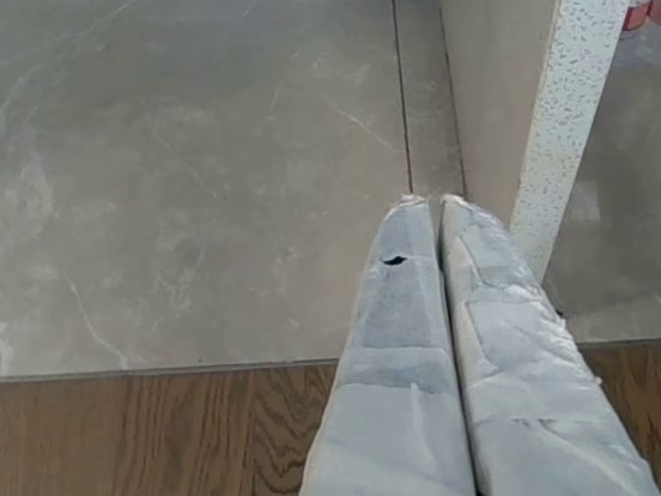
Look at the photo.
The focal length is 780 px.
Taking the spot at pixel (x=123, y=377) as the reference, the spot at pixel (x=133, y=180) is farther away by 13.5 cm.
Measured from the camera, the spot at pixel (x=189, y=472) is 72.5 cm away.
Depth-wise, of the spot at pixel (x=18, y=236) and the spot at pixel (x=291, y=469), the nearer is the spot at pixel (x=291, y=469).
Relative to the camera, the spot at pixel (x=67, y=326) sits at a depth of 81.6 cm.
From the viewpoint of this photo, the spot at pixel (x=612, y=284) is 80.2 cm away.
